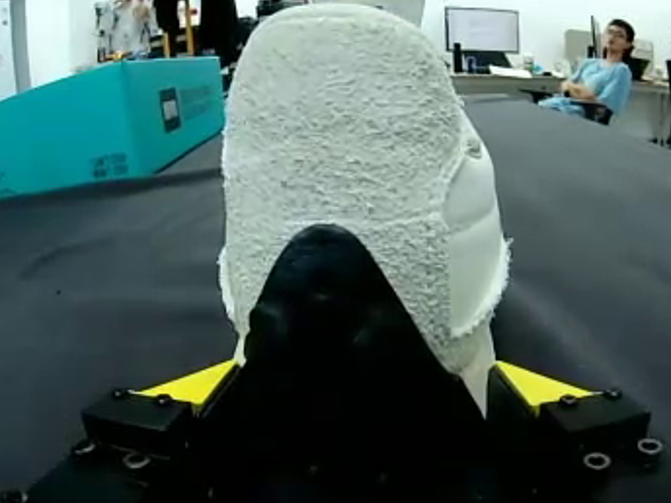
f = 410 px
Check whether the distance from the camera to pixel 357,193 is below 0.1m. (Y/N)
Y
How far is pixel 32,86 from me, looking through this camera? Reply in plain English.
Roughly 2.5m.
How far does pixel 525,75 lie from the point of view of this shot? Reply in plain English.
About 2.3m.
Please tell me the depth of pixel 605,117 as seen from the camera. Reply in plain English.
Looks like 1.9m.
From where this photo was taken, how far away is pixel 521,14? Reply in plain English.
I'd estimate 2.7m.
